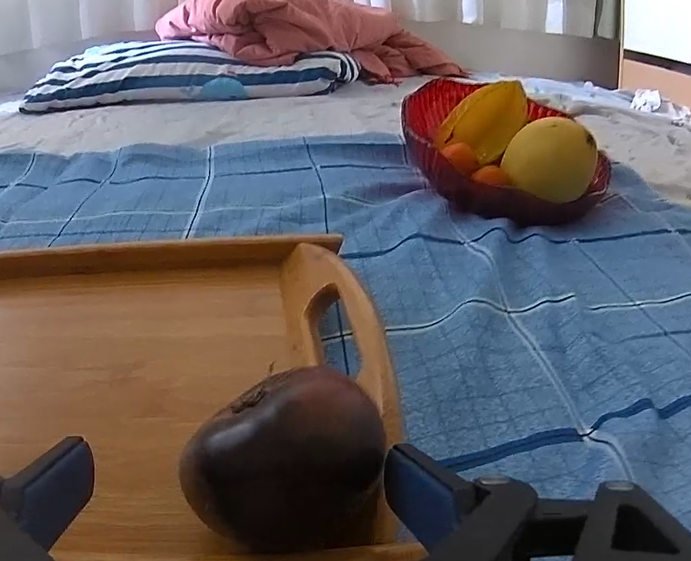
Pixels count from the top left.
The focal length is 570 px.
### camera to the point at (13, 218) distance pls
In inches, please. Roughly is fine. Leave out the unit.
18

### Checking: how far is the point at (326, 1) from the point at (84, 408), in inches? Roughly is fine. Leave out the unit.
49

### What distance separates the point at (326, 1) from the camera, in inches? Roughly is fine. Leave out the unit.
49

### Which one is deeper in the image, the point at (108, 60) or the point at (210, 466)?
point at (108, 60)

